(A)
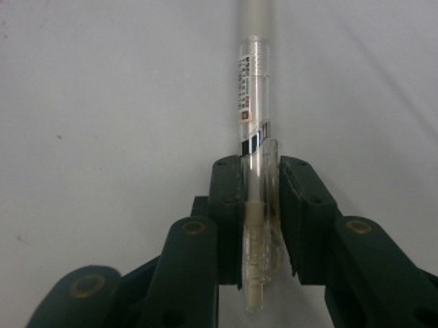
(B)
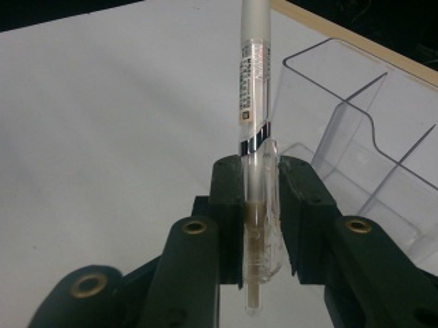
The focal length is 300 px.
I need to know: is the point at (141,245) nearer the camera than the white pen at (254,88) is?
no
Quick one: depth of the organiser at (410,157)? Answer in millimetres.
approximately 187 millimeters
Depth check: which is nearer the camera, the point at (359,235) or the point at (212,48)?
the point at (359,235)
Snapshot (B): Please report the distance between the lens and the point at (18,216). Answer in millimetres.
approximately 210 millimeters
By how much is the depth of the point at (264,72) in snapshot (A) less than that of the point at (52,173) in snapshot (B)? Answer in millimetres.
134 millimeters
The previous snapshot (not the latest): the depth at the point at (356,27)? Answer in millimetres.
approximately 113 millimeters
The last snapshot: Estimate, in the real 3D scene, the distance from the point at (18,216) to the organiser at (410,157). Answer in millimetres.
approximately 266 millimeters
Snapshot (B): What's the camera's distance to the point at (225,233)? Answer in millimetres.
approximately 73 millimeters
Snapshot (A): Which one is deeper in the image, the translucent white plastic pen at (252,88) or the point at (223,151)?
the point at (223,151)
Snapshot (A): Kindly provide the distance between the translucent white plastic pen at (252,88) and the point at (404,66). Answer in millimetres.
approximately 64 millimeters
